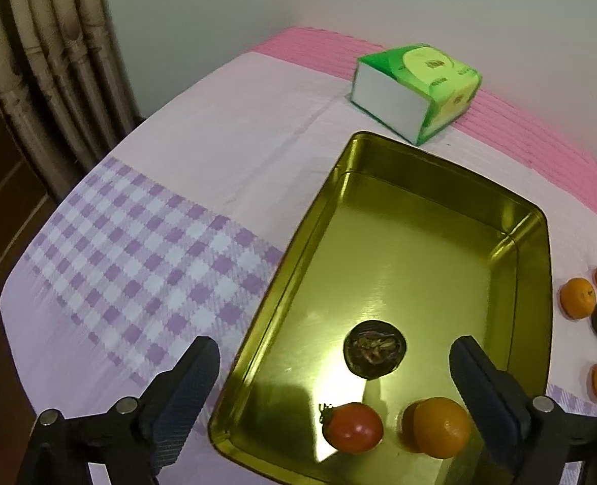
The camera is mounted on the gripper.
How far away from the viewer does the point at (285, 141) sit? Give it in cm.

29.0 centimeters

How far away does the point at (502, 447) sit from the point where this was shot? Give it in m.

0.056 meters

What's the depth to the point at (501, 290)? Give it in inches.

8.5 inches

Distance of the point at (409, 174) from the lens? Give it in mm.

243 millimeters

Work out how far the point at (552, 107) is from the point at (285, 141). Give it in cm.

40.7 centimeters

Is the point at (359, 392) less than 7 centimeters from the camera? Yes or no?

no

